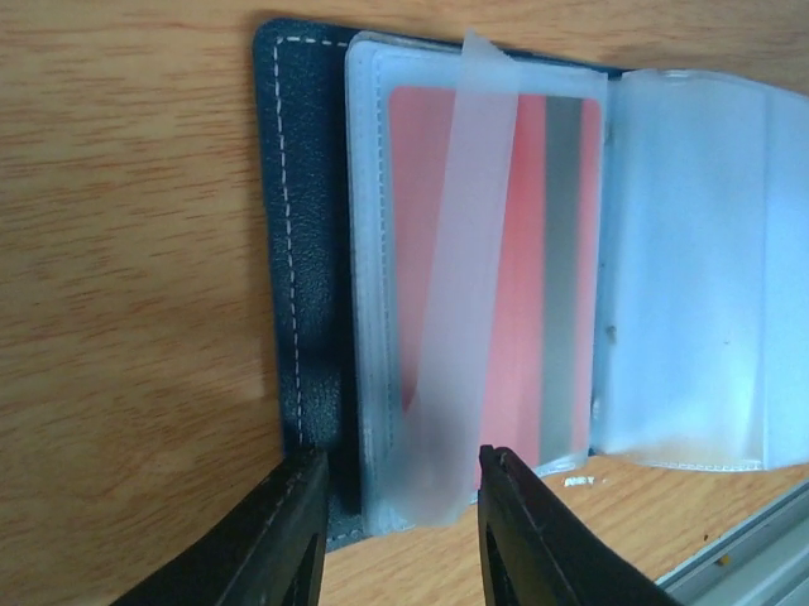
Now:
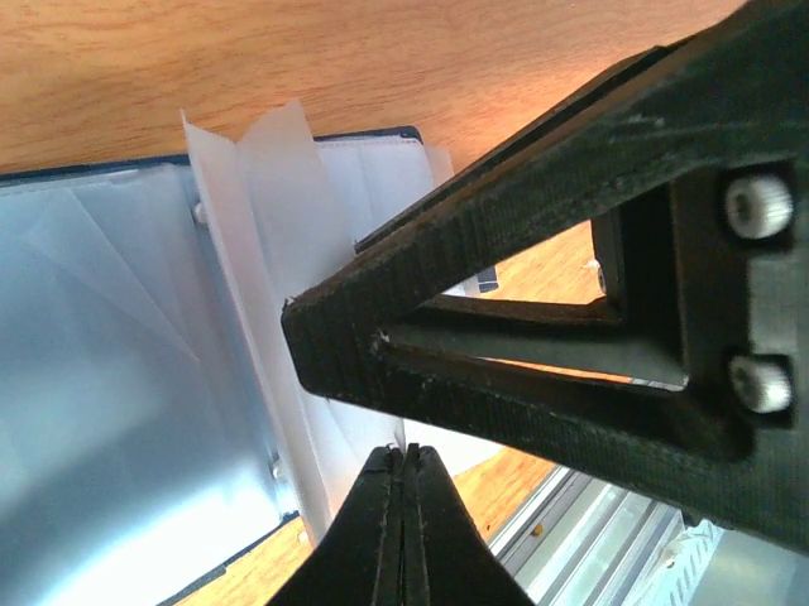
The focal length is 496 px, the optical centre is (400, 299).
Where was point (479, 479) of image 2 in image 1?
[712, 484]
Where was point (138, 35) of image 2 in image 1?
out of view
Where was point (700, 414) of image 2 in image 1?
out of view
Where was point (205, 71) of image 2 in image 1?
out of view
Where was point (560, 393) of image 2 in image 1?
moved
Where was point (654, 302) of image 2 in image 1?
out of view
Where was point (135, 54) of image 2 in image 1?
out of view
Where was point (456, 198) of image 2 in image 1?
moved
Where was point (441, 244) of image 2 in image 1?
moved
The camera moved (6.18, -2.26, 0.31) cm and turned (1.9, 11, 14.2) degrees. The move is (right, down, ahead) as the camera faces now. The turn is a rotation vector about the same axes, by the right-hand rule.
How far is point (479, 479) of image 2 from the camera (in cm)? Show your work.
In image 1: (712, 484)
Lens distortion: small
Without the rotation = (712, 484) rotated by (-1.9, -11, -14.2) degrees = (628, 419)
Shift in x = 628 − 479 = 149 px
Pixels from centre = 628 − 400 = 228 px
Depth = (focal length × move right − pixels from centre × move ahead) ÷ shift = (496 × 6.18 − 228 × 0.31) ÷ 149 = (3065.28 − 70.68) ÷ 149 = 2994.6 ÷ 149 = 20.1 cm
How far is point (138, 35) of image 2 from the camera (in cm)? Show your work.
In image 1: out of view, so can't triangulate
Depth by eye ≈ 11.6 cm
